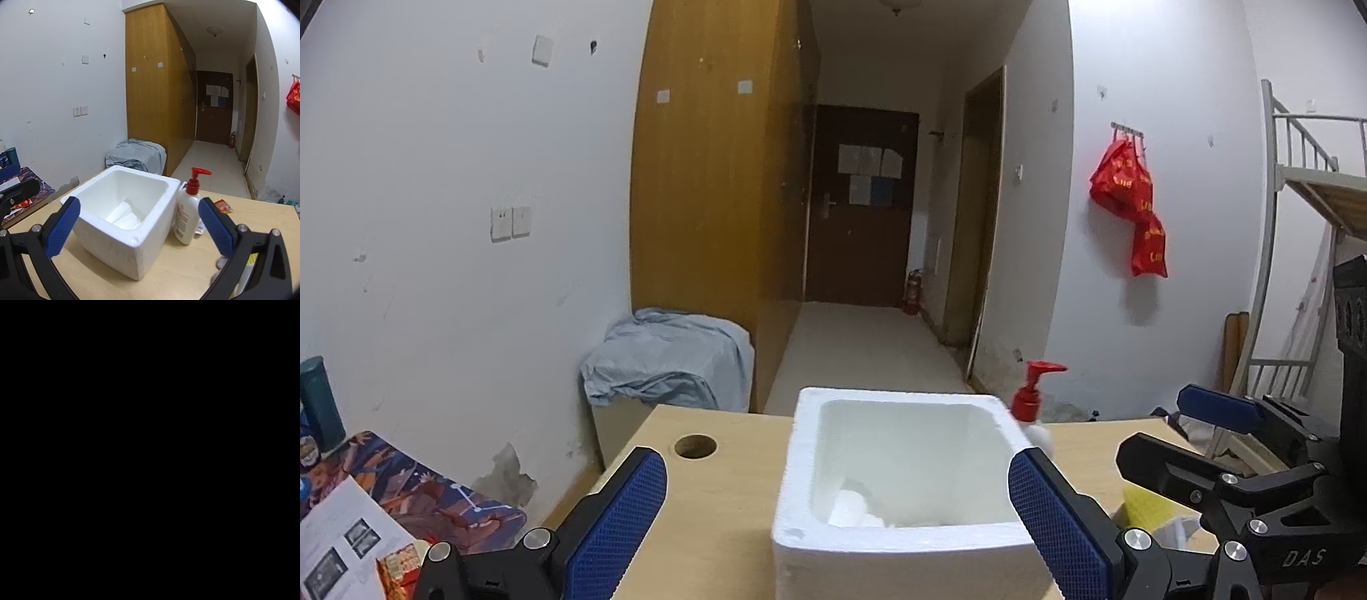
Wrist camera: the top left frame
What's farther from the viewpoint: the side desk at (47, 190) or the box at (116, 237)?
The side desk is the more distant one.

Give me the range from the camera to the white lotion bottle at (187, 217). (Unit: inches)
I'd estimate 10.4 in.

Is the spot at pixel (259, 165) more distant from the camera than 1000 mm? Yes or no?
Yes.

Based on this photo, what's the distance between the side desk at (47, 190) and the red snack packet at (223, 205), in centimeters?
That's roughly 68.4 cm.

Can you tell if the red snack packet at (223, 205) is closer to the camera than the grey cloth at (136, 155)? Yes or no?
Yes.

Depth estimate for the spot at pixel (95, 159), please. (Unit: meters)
Maybe 1.457 m.

